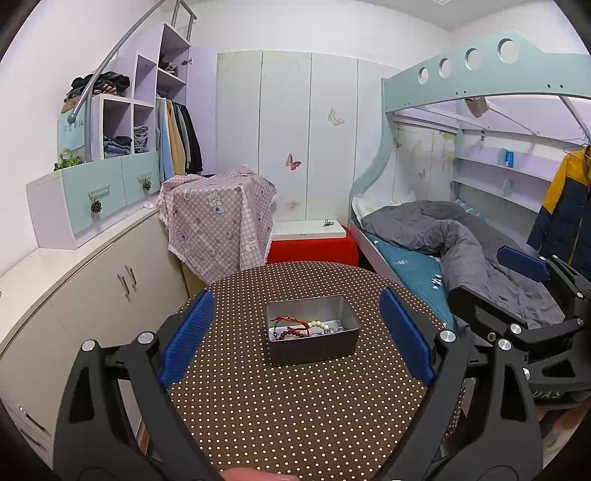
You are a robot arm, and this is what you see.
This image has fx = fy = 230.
Q: how far is it point (306,62) to point (348,411)
Report lengths in cm.
A: 201.4 centimeters
Q: What distance separates point (392,182) from the camera (cm)?
A: 187.8 centimeters
Q: Distance of point (173,307) from the lens (cm)?
A: 108.9 centimeters
Q: What's the depth to point (306,62) (cm)?
A: 147.8 centimeters
Q: In terms of distance to the camera, which is greater: point (174,275) or point (131,207)?
A: point (174,275)
Q: Less than 57 centimeters from the camera: is that where point (419,97) is? Yes or no?
A: no
